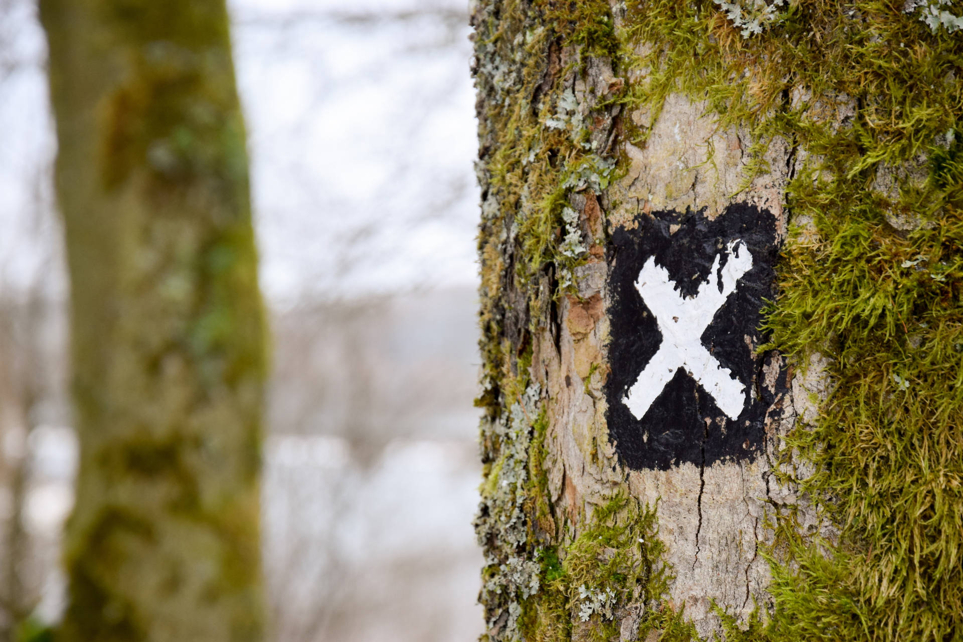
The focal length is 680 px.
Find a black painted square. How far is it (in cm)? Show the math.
Location: (721, 336)
Opposite edges: (677, 465), (702, 213)
Span in the image = sqrt((702 - 677)^2 + (465 - 213)^2) = 253 px
True span ≈ 13.5 cm
Depth = focal length * true span / span in the image = 680 * 13.5 / 253 = 36.3 cm
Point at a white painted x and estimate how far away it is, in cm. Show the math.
Location: (688, 333)
Opposite edges: (640, 418), (733, 241)
Span in the image = sqrt((733 - 640)^2 + (418 - 241)^2) = 200 px
True span ≈ 10.7 cm
Depth = focal length * true span / span in the image = 680 * 10.7 / 200 = 36.4 cm
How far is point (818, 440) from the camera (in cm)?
33.8
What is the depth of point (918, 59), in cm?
32.0
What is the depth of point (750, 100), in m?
0.35
